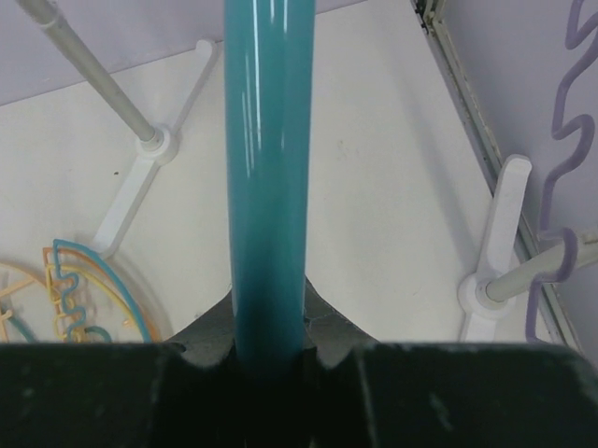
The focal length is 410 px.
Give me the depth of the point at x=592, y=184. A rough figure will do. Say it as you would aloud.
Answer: Four hundred thirty-seven millimetres
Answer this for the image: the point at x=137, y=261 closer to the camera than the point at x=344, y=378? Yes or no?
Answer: No
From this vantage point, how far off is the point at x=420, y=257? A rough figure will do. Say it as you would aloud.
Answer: Five hundred twenty-seven millimetres
